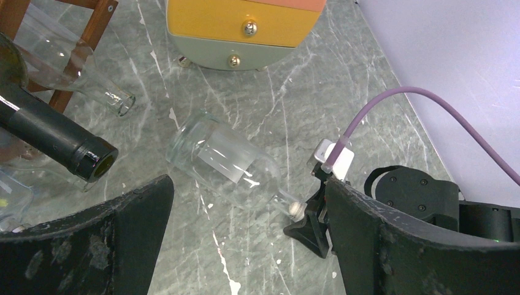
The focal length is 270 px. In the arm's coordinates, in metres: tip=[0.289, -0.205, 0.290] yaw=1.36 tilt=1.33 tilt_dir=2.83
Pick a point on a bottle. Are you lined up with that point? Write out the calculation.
Bottle: at (54, 51)
Spot straight below the gripper: (181, 232)
Gap right in the image ≈ -0.159 m
Gap up in the image ≈ 0.142 m
Image right, in the arm's axes = (cos(yaw), sin(yaw)) = (cos(1.36), sin(1.36)) = (0.209, 0.978)
Image up, in the arm's axes = (-sin(yaw), cos(yaw)) = (-0.978, 0.209)
Move = gap right · image right + gap up · image up = -0.159 · (0.209, 0.978) + 0.142 · (-0.978, 0.209) = (-0.172, -0.126) m
New position = tip + move = (0.289, -0.205) + (-0.172, -0.126) = (0.117, -0.331) m
Distance to move = √((-0.172)² + (-0.126)²) = 0.213 m
Lined up (within 0.02 m)? 0.213 ≥ 0.02, so no
